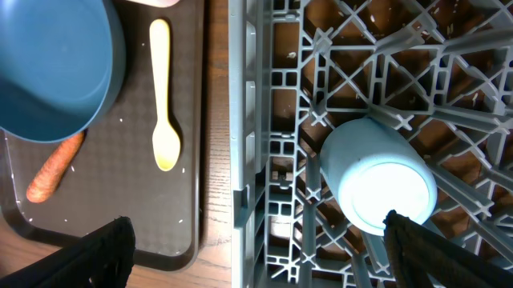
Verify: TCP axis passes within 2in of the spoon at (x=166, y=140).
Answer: No
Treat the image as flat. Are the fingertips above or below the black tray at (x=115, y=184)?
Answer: Below
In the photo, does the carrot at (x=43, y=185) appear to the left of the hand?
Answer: Yes
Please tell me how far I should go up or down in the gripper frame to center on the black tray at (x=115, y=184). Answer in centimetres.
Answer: Down by 11cm
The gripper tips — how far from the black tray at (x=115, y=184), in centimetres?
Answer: 29cm
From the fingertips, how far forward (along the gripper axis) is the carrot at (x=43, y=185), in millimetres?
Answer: 199mm
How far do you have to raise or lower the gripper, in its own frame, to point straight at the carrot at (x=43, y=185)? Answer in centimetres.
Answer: Down by 11cm
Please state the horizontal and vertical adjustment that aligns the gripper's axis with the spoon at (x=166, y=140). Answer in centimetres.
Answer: Left by 10cm, then down by 5cm
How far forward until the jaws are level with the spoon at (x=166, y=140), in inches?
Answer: 8in
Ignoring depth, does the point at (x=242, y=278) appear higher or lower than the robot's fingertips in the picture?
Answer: Lower
